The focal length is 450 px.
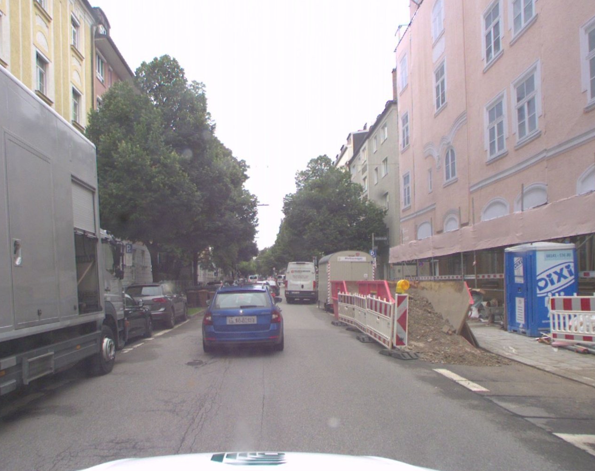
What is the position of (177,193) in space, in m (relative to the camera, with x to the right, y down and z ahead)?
(-5.02, -1.71, 18.54)

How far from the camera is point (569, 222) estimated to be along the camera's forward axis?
40.6ft

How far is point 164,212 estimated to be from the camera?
762 inches

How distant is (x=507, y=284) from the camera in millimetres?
12809

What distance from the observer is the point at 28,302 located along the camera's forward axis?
15.4 ft

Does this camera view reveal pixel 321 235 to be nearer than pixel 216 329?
No

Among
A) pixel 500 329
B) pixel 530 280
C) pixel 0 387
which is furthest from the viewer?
pixel 500 329

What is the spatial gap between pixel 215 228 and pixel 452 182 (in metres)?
15.0

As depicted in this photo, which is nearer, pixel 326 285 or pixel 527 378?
pixel 527 378

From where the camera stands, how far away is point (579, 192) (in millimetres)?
13217

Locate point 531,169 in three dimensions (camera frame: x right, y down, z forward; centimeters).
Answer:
(720, -195, 1551)

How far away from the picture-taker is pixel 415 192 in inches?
1043

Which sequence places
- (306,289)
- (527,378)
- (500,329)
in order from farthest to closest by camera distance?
1. (306,289)
2. (500,329)
3. (527,378)

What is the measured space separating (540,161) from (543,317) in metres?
5.47

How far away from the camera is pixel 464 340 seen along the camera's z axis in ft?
34.1

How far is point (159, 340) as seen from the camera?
1146 centimetres

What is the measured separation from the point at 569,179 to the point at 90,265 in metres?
12.8

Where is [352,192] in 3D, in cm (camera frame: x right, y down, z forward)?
(409, -324, 3656)

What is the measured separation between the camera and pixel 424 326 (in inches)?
426

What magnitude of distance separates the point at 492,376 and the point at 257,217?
2765 cm

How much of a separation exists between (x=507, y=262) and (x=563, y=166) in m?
3.34

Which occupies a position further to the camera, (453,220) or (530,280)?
(453,220)

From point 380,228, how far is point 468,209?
1809 cm
